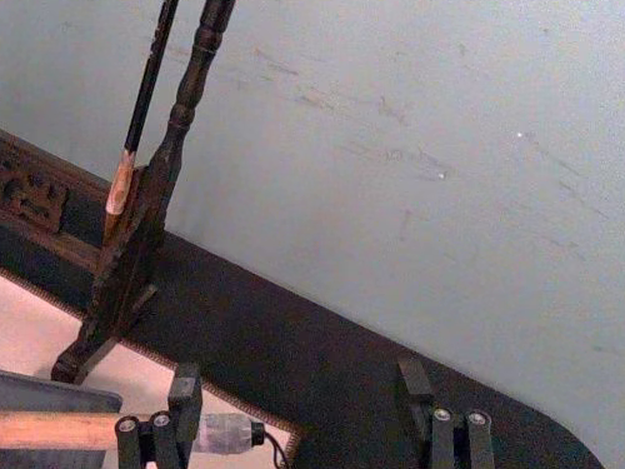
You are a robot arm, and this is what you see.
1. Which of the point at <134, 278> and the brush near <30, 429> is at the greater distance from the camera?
The point at <134, 278> is the farther one.
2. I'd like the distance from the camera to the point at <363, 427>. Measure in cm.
I'd estimate 35 cm.
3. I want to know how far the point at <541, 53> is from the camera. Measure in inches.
I'd say 14 in.
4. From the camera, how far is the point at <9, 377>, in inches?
The depth is 8 in.
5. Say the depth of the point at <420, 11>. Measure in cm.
That's 37 cm.
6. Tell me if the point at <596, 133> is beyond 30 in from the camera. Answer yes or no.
No.
